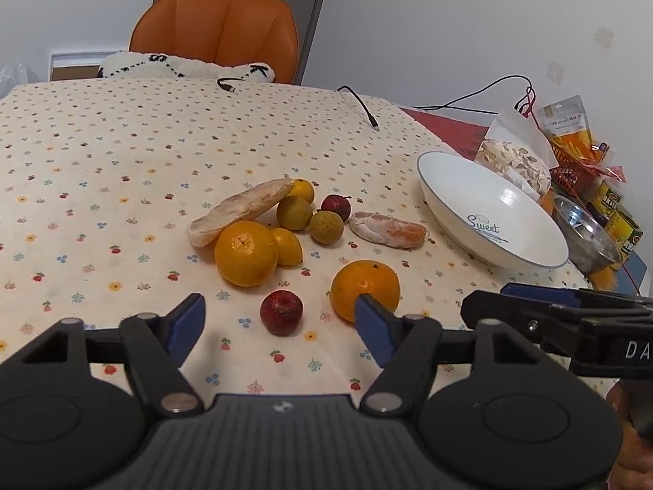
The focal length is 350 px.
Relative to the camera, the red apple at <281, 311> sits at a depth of 0.185m.
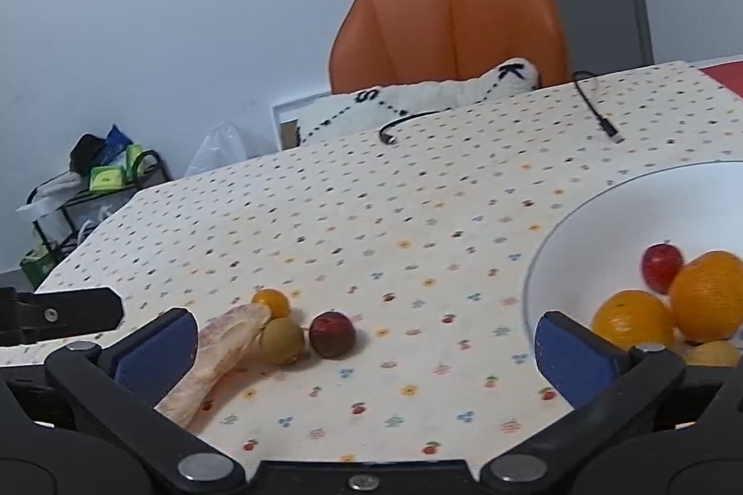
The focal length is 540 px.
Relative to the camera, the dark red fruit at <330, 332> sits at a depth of 0.274m.
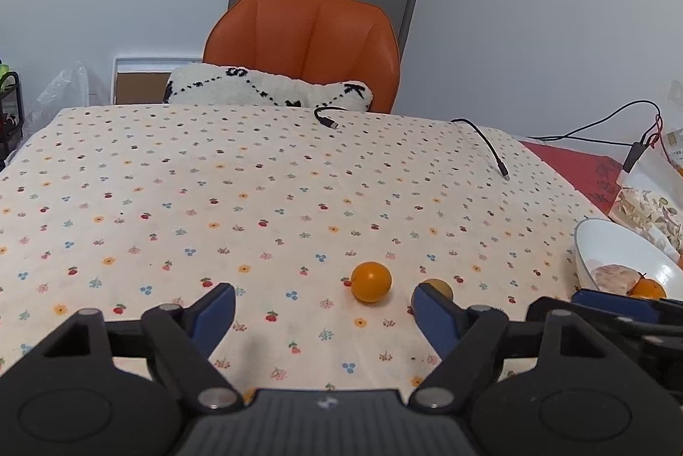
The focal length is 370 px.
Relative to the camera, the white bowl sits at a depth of 0.301m.
